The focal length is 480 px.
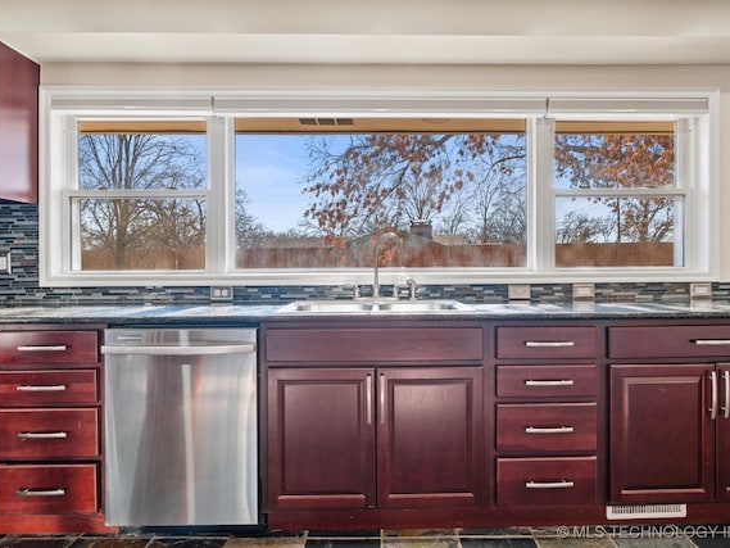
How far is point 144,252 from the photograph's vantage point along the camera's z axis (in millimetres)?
2672

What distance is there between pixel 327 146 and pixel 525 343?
1505 millimetres

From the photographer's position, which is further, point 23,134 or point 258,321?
point 23,134

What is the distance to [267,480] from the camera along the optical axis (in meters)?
2.00

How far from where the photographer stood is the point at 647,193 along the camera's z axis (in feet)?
8.42

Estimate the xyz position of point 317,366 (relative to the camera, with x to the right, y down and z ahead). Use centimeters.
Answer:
(-20, 38, 199)

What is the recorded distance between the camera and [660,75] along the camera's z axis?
2.49 m

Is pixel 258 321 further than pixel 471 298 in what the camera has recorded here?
No

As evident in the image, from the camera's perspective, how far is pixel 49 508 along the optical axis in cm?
203

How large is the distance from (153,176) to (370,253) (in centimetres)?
127

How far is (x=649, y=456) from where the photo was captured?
77.7 inches

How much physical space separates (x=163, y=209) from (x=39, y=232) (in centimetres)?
63

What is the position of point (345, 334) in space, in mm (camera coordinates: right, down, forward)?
(-79, 251, 1989)

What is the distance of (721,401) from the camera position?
6.42 ft

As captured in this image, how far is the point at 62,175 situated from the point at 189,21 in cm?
113

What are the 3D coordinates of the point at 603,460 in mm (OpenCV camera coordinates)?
(1012, 789, 1986)

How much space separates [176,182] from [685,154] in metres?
2.84

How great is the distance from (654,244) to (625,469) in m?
1.30

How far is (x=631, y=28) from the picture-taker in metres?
2.17

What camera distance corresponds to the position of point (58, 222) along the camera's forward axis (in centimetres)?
261

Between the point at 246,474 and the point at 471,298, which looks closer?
the point at 246,474
